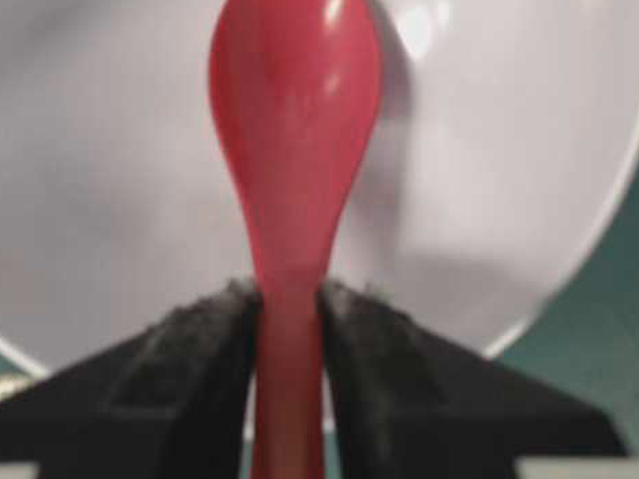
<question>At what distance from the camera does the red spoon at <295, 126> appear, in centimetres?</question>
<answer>It's 18 centimetres away.</answer>
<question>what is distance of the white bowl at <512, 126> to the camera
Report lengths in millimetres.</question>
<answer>Roughly 175 millimetres from the viewpoint.</answer>
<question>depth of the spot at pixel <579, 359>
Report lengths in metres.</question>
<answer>0.23 metres, roughly.</answer>
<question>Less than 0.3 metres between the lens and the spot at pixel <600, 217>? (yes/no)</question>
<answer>Yes</answer>
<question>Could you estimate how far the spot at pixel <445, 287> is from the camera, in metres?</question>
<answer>The spot at pixel <445, 287> sits about 0.17 metres away.</answer>
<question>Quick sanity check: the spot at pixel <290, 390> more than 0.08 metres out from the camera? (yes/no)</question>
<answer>Yes</answer>
